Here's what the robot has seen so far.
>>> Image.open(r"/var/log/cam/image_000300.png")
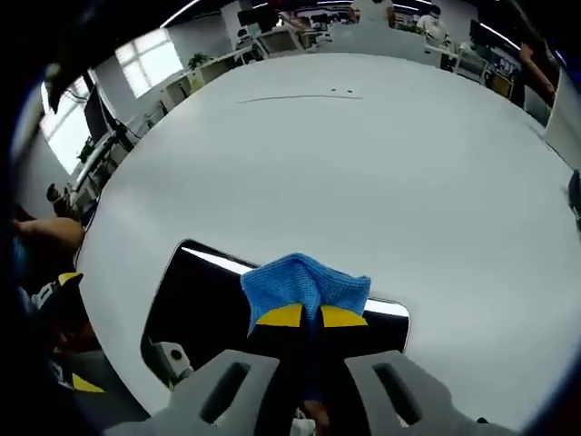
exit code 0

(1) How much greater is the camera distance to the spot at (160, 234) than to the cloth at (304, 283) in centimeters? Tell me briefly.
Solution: 8.9 cm more distance.
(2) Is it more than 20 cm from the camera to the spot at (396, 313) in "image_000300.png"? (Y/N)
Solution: N
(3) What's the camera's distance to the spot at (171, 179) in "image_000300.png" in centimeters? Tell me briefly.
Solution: Roughly 26.1 cm from the viewpoint.
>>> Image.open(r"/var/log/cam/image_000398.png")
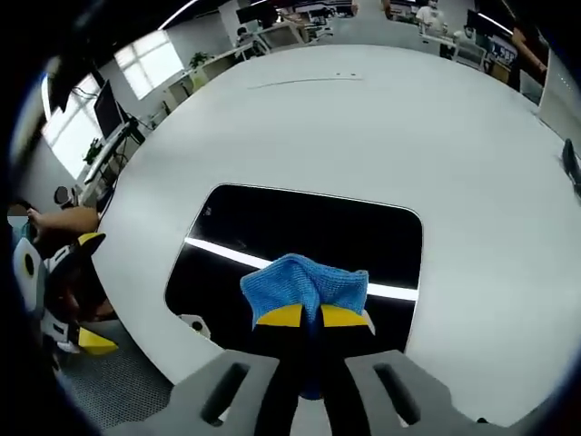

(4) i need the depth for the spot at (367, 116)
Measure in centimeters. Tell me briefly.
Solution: 24.2 cm, roughly.
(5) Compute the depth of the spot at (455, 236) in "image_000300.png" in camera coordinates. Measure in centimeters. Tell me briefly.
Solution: About 14.1 cm from the camera.
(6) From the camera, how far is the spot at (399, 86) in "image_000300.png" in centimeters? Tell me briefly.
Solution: Roughly 33.5 cm from the viewpoint.
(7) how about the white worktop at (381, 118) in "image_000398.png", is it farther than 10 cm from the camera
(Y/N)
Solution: Y
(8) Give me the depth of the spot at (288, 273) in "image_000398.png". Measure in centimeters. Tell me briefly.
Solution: Estimated at 12.1 cm.
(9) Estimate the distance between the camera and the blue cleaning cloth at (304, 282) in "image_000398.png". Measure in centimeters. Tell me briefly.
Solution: Somewhere near 11.3 cm.
